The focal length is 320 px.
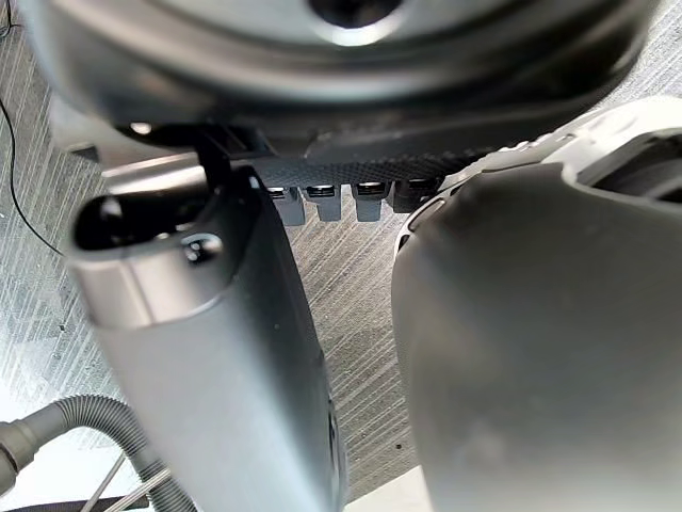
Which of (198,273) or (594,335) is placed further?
(594,335)

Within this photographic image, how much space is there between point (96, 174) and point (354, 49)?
1043 millimetres

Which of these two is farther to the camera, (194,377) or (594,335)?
(594,335)

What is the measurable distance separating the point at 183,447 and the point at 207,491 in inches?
0.51

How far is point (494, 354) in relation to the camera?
0.088 metres

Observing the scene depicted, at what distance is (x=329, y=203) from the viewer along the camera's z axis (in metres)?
0.122

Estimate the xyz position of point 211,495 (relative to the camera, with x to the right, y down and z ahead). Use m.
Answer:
(-0.026, 0.045, 0.062)

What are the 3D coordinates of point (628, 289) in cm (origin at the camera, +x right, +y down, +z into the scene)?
(7.5, 0.7, 8.4)

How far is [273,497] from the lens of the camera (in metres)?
0.065

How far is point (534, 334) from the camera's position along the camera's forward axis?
0.293 feet

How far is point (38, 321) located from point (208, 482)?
1465 mm

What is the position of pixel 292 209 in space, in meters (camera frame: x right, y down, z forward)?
(-0.021, -0.021, 0.127)

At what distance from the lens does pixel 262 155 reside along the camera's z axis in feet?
0.208

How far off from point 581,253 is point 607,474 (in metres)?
0.064

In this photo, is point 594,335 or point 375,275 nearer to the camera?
point 594,335

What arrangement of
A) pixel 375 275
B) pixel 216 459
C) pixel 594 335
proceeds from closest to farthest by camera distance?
1. pixel 216 459
2. pixel 594 335
3. pixel 375 275

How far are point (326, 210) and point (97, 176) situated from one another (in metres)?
0.974

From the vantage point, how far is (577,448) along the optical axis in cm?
6.6

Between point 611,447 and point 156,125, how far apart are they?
3.98 inches

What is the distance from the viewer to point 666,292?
78 mm

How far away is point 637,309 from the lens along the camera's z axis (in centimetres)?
7.9

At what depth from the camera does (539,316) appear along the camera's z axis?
0.305ft

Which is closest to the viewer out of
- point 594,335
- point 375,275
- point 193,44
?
point 193,44
